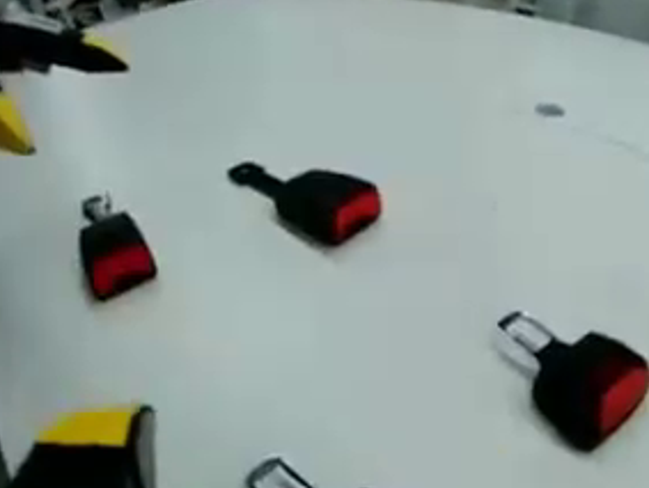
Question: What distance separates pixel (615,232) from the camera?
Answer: 0.319 m.

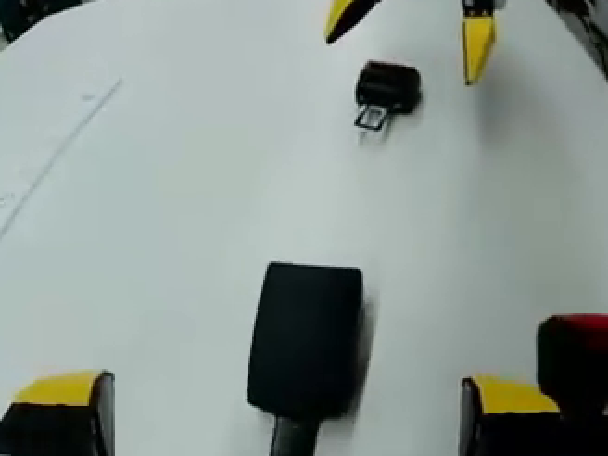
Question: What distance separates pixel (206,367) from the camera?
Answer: 0.202 m.

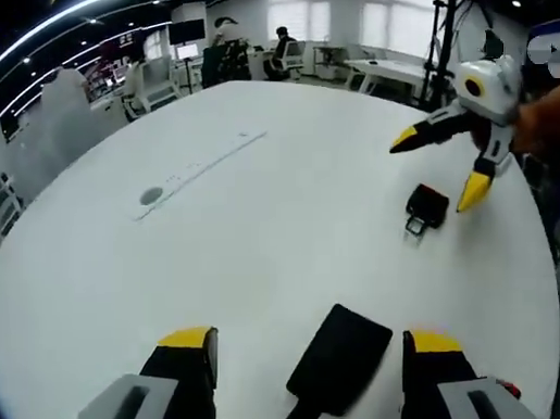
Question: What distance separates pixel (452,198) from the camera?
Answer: 0.275 m.

